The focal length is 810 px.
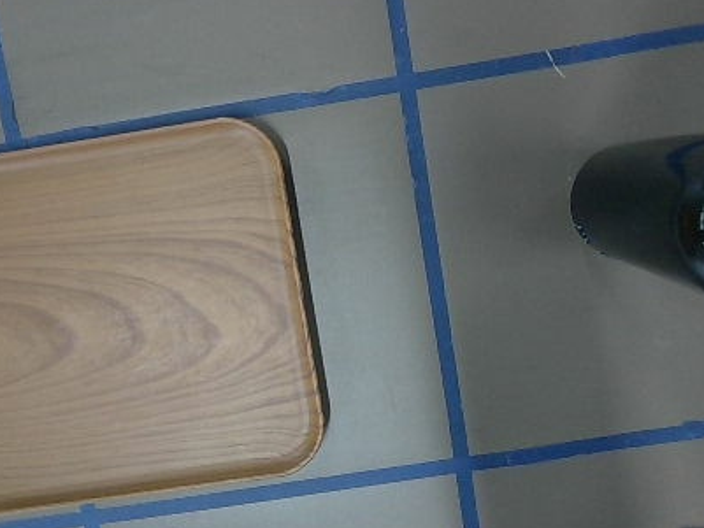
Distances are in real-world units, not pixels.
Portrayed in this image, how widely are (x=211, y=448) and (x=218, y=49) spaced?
0.812 feet

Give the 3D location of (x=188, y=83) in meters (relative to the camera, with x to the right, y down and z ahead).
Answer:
(-0.099, -0.109, 0.493)

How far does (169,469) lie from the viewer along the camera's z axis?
52.0 cm

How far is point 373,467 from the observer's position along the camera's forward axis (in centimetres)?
51.7

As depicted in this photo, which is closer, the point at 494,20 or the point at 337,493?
the point at 494,20

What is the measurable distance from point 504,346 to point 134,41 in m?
0.29

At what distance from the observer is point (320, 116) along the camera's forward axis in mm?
492

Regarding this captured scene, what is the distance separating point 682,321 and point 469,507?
0.18 metres

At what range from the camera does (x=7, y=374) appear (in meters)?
0.52

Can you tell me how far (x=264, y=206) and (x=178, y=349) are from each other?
106 millimetres

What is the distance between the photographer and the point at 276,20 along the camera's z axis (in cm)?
48.7

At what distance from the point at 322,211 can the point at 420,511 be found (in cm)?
20.1

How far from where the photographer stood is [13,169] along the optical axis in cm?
50.2

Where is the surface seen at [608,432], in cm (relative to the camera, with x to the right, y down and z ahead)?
(16.0, 10.6, 50.9)

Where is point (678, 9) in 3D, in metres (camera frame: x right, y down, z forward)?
(0.192, -0.150, 0.477)

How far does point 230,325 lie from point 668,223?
276 millimetres

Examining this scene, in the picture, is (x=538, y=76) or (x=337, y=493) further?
(x=337, y=493)

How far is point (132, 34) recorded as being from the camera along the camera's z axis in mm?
491

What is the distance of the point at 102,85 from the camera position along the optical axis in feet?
1.62

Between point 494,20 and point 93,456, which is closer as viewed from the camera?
point 494,20

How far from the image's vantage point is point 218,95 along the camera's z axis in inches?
19.42
